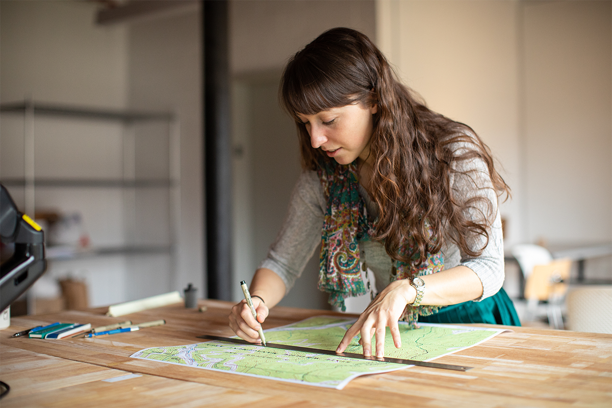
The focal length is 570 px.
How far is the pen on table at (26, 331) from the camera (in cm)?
150.4
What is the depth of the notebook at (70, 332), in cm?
147.9
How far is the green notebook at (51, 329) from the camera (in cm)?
148.9
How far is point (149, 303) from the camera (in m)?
1.901
